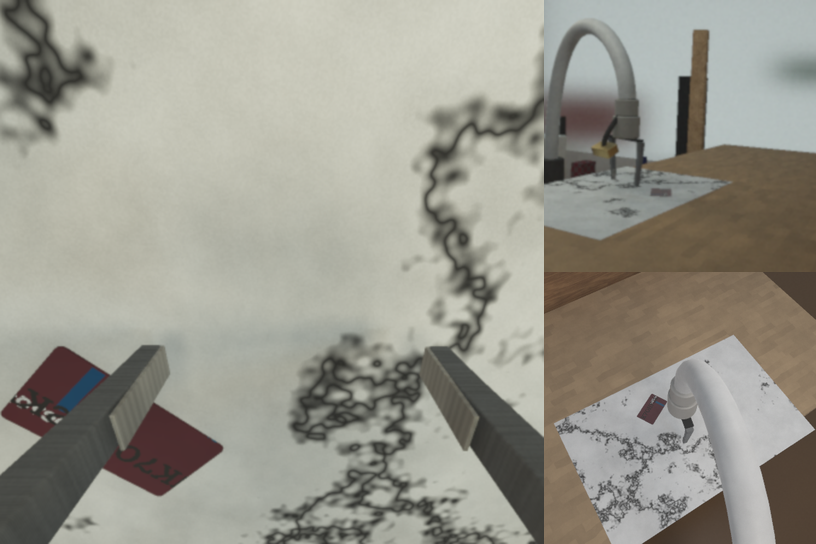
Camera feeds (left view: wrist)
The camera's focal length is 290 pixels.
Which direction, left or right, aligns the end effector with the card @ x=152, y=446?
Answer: left
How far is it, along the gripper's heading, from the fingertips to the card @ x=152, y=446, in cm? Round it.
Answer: 2 centimeters
